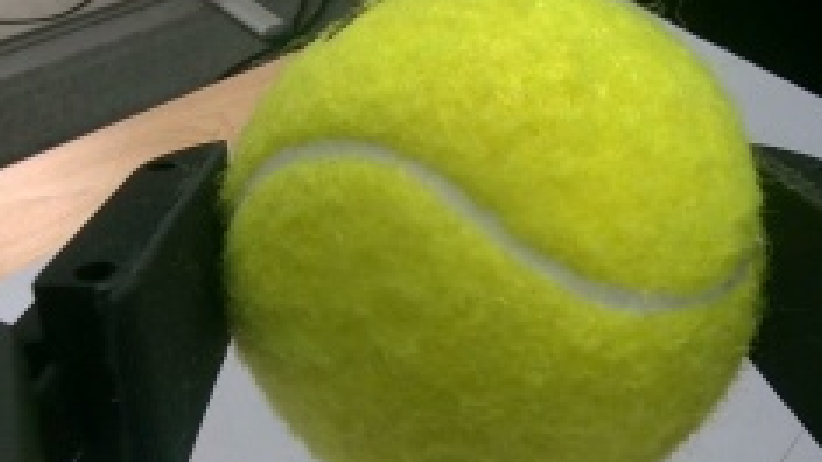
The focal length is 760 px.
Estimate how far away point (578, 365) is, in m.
0.08
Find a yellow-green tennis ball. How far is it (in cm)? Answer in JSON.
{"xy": [491, 183], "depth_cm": 7.9}
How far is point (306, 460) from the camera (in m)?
0.29
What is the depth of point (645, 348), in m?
0.08
